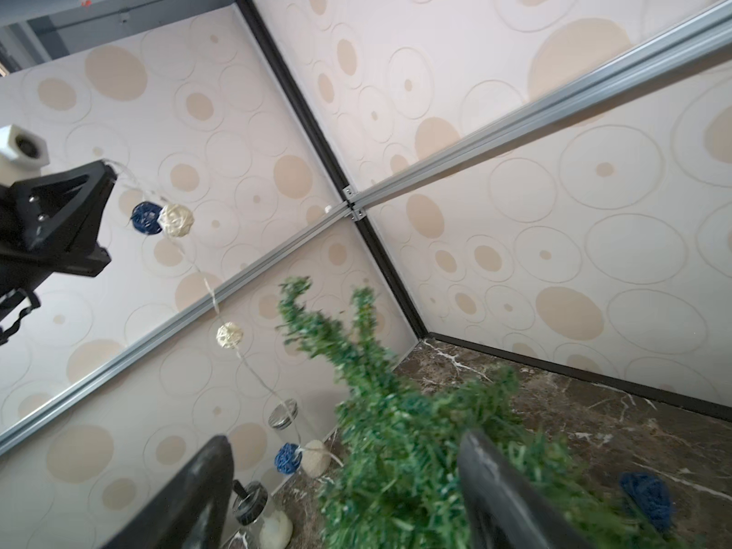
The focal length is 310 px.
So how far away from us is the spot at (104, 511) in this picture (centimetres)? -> Roughly 58.4 cm
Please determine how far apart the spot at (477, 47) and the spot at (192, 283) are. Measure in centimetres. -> Roughly 66.5 cm
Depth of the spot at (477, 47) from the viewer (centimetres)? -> Roughly 42.2 cm
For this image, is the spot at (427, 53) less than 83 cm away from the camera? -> Yes
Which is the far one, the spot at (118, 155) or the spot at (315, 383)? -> The spot at (315, 383)
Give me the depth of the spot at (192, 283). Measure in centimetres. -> Roughly 66.4 cm
